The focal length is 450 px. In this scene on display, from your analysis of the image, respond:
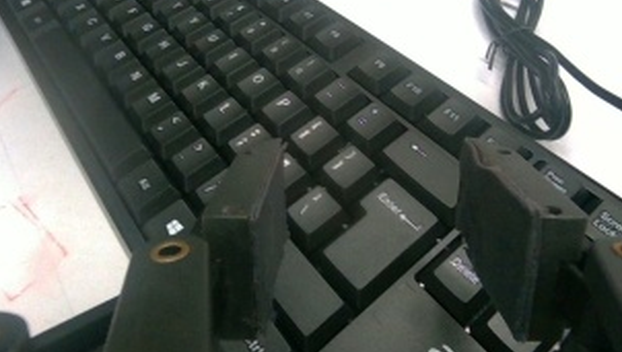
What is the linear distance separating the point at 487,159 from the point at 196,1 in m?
0.190

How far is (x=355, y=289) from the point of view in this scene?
0.130 meters

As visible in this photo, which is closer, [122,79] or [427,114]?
[427,114]

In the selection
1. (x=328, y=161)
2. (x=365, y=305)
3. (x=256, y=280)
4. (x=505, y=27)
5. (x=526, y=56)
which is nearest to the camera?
(x=256, y=280)

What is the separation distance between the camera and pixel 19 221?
0.186 metres

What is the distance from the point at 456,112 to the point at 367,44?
0.179 ft

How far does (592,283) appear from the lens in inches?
2.47

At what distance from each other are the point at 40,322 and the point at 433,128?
0.151 meters

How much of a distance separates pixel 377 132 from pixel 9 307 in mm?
144

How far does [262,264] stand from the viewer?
0.254 feet

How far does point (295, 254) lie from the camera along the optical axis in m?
0.139

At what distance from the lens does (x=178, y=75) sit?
7.60 inches

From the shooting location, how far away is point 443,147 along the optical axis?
0.510 ft

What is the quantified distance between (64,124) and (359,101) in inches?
4.97

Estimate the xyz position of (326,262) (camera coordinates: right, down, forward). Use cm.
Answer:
(0.5, 2.6, 13.7)

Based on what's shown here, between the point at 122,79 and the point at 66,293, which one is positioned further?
the point at 122,79

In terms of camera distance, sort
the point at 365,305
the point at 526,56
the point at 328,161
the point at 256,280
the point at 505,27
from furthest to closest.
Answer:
the point at 505,27
the point at 526,56
the point at 328,161
the point at 365,305
the point at 256,280

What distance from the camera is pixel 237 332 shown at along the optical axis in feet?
0.256

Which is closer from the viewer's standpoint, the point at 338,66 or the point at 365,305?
the point at 365,305

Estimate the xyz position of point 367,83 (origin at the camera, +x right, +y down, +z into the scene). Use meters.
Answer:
(0.023, -0.037, 0.175)

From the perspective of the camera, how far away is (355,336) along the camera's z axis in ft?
0.412

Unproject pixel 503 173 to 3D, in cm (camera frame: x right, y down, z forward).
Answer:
(3.5, 0.0, 8.0)

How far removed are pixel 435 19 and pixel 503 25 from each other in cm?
3.5
